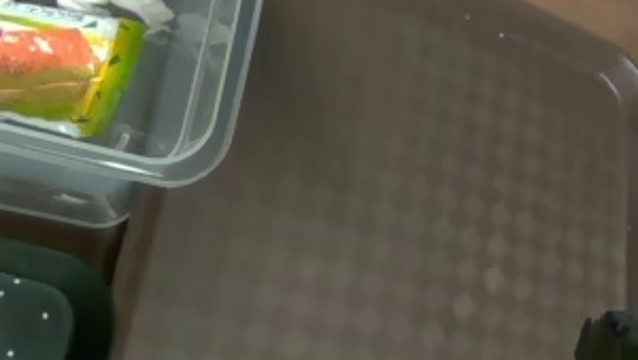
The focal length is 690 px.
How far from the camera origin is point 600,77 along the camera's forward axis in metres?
0.440

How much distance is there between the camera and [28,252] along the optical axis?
10.78 inches

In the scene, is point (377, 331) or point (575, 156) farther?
point (575, 156)

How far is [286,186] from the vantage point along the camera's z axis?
330 mm

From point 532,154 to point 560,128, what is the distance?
0.030 m

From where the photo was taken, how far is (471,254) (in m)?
0.370

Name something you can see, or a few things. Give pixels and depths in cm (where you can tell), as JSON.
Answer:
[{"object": "black tray", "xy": [56, 341], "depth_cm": 27.5}, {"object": "clear tub", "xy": [232, 1]}]

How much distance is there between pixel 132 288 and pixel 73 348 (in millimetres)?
32

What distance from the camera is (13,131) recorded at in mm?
191

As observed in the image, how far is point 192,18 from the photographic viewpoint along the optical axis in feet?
0.964

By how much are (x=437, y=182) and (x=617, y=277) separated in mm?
131

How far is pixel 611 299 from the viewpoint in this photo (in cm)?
40.9

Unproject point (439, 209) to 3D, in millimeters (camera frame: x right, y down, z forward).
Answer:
(62, 15, 366)

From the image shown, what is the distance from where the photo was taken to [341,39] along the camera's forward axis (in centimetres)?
36.0

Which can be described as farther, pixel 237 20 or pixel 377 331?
pixel 377 331

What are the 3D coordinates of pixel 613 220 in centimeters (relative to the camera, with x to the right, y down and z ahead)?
(17.4, 2.3, 42.2)

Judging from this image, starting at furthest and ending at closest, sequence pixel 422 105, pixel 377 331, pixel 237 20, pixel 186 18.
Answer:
pixel 422 105 > pixel 377 331 > pixel 186 18 > pixel 237 20

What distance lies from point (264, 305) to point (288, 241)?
0.101 ft
